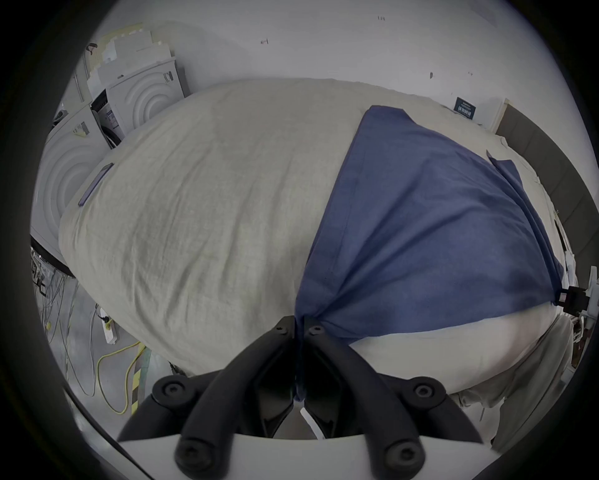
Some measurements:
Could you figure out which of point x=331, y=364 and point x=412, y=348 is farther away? point x=412, y=348
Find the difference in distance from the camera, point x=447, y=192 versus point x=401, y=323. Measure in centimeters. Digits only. 5.8
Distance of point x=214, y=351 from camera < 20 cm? Yes.
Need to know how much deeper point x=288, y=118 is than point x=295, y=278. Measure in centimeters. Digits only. 15.7
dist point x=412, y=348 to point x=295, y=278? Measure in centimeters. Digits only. 11.8
